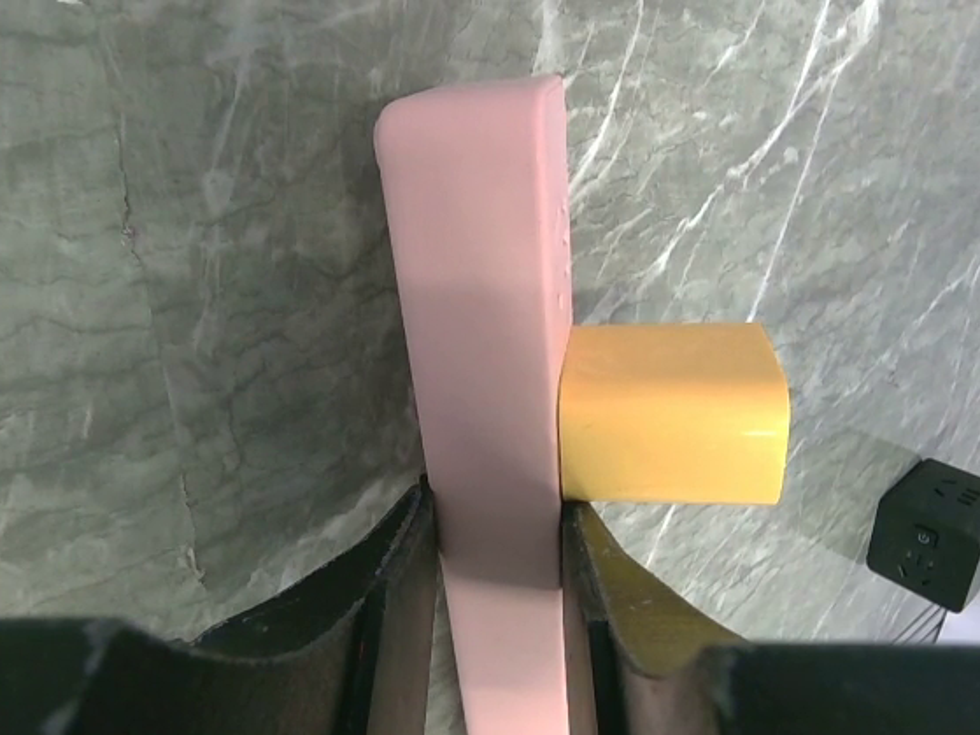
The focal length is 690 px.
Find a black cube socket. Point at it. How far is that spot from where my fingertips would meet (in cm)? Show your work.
Where the fingertips would meet: pixel (504, 507), depth: about 14.9 cm
Black cube socket: pixel (945, 521), depth: about 38.7 cm
Ahead = object depth - fingertip depth = 38.7 - 14.9 = 23.8 cm
Right of the fingertips: about 24.1 cm
Down from the fingertips: about 3.7 cm
Total distance = sqrt(ahead^2 + right^2 + down^2) = sqrt(23.8^2 + 24.1^2 + 3.7^2) = 34.1 cm
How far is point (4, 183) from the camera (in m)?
0.101
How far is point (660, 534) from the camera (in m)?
0.259
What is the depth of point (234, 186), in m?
0.121
